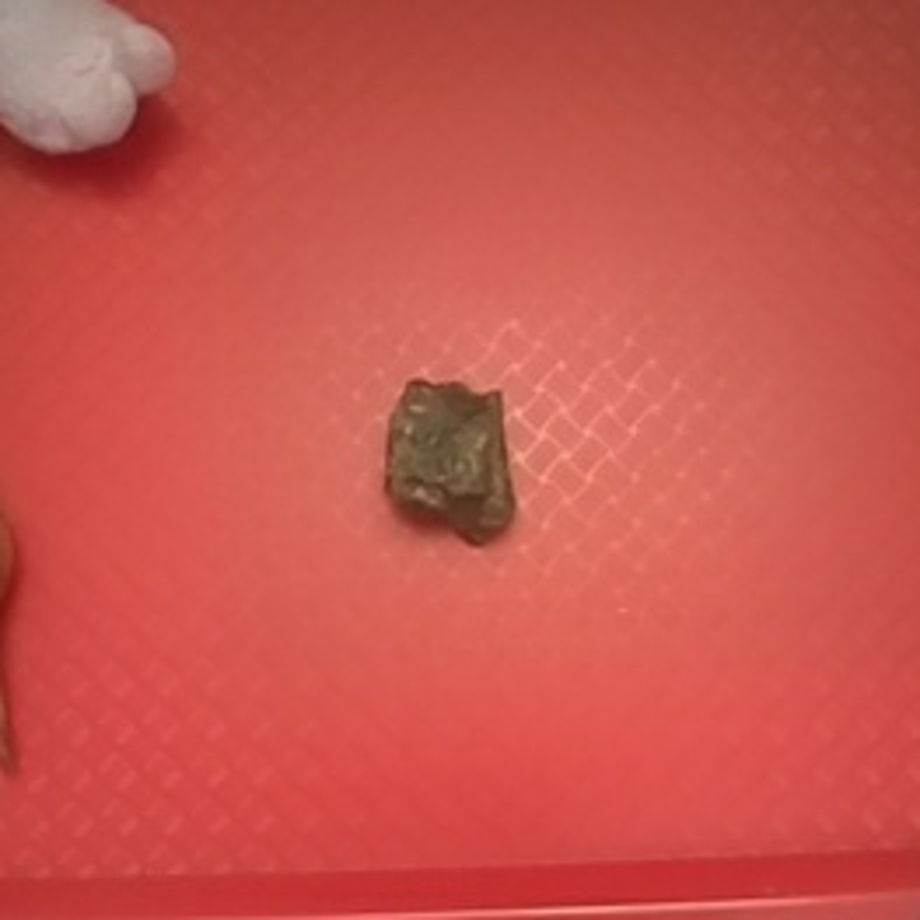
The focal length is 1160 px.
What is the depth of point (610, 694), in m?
0.295
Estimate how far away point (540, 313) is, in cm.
30.3
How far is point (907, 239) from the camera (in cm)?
30.6
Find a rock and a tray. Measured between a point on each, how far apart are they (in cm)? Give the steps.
Rock: at (449, 456), depth: about 27.2 cm
Tray: at (491, 858), depth: about 29.1 cm
Difference across the image: about 9.9 cm
Depth difference = 29.1 - 27.2 = 1.9 cm
Straight-line distance = sqrt(difference across the image^2 + depth difference^2) = sqrt(9.9^2 + 1.9^2) = 10.1 cm
